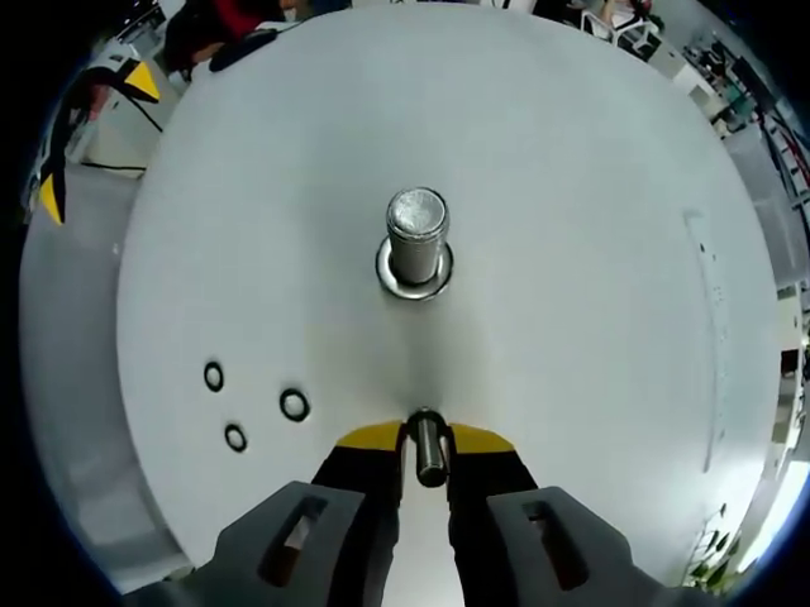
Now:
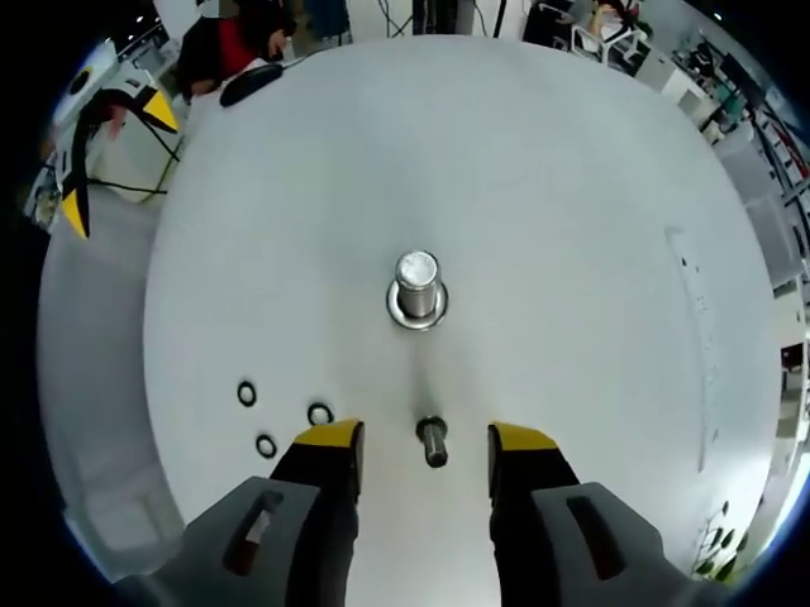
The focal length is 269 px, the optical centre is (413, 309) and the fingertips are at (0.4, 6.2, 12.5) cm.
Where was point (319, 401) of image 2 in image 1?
[293, 387]
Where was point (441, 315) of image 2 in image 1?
[443, 283]
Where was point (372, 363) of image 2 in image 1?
[357, 341]
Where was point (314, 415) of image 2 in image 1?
[288, 404]
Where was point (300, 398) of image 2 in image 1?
[272, 383]
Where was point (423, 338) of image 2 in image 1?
[420, 310]
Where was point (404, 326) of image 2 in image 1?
[397, 296]
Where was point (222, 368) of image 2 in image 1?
[193, 349]
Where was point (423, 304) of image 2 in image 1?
[422, 264]
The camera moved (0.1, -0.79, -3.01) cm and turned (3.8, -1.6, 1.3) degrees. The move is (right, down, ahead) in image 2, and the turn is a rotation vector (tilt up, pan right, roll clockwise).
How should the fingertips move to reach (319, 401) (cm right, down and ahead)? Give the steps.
Match in image 1: (293, 387)
Lens distortion: too large to triangulate
Depth ≈ 16.1 cm
Right of the camera ≈ -6.1 cm
Down from the camera ≈ 6.0 cm
From the fingertips = (right, down, depth) - fingertips = (-6.1, 6.0, 16.1) - (0.4, 6.2, 12.5) = (-6.5, -0.2, 3.6) cm
Between the fingers? no
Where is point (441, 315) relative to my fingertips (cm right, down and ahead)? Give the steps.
Match in image 1: (443, 283)
Lens distortion: small
With the camera's turn undone = (443, 283) rotated by (-3.8, 1.6, -1.3) degrees = (450, 300)
Parallax in y = 300 - 315 = -15 px
Pixels from centre = 300 - 309 = -9 px
Depth = (focal length × move down - pixels from centre × move ahead) / parallax = (269 × (-0.79) - (-9) × (-3.01)) / (-15) = (-212.51 - 27.09) / (-15) = -239.6 / (-15) = 16.0 cm
Right of the camera = (x - centre x) × depth / focal length = (441 - 413) × 16.0 / 269 = 1.7 cm
Down from the camera = (y - centre y) × depth / focal length = (315 - 309) × 16.0 / 269 = 0.4 cm
From the fingertips = (right, down, depth) - fingertips = (1.7, 0.4, 16.0) - (0.4, 6.2, 12.5) = (1.3, -5.8, 3.5) cm
Between the fingers? no
